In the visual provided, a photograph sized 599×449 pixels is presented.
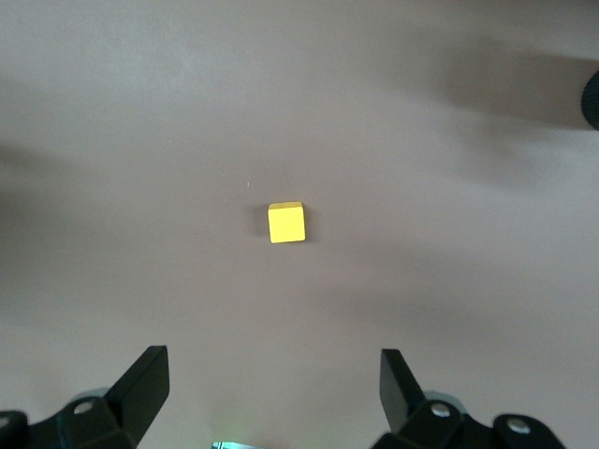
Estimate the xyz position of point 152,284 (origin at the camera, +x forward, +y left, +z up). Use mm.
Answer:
(589, 244, -96)

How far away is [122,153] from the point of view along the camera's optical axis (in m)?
0.540

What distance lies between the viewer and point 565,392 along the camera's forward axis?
641 millimetres

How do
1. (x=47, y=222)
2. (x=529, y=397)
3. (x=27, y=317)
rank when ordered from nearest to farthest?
(x=47, y=222), (x=27, y=317), (x=529, y=397)

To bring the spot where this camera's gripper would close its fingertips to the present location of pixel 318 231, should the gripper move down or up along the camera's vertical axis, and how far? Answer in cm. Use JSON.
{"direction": "up", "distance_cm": 5.1}

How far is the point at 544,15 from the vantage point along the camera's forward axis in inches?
19.72

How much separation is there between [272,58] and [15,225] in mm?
476

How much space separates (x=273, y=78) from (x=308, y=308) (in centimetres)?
36.2

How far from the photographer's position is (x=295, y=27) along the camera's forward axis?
1.648ft

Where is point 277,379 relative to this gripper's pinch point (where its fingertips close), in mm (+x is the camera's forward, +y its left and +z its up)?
(467, 32, -209)

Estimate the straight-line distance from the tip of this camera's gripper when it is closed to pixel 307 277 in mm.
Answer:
425

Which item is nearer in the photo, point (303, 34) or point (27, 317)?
point (303, 34)

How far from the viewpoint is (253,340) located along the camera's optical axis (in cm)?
61.4

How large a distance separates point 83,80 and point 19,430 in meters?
0.549

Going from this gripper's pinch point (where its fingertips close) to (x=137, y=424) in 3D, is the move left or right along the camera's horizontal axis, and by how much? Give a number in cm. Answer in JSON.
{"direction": "left", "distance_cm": 4.6}

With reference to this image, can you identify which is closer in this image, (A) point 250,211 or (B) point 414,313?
(A) point 250,211

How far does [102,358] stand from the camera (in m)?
0.619

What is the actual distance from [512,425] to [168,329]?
0.596 m

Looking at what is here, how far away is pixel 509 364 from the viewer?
62.7 cm

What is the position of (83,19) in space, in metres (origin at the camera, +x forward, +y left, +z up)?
(0.497, 0.302, 0.287)

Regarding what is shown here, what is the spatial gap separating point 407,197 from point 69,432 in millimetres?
524

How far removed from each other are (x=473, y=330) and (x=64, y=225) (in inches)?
27.16

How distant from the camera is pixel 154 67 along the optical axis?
513mm

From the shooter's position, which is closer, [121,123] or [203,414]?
[121,123]

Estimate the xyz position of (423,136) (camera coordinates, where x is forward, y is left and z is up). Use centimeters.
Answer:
(53.8, -18.1, 13.4)

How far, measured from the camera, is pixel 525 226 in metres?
0.571

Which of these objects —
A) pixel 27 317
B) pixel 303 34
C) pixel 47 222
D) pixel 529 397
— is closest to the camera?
pixel 303 34
